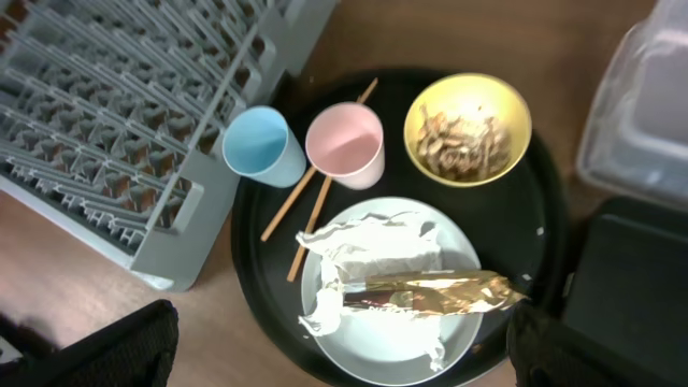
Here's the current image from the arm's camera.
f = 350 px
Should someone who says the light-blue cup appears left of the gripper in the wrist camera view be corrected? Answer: no
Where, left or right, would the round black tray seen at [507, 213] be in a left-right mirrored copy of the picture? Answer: left
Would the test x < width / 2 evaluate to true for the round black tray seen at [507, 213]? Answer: no
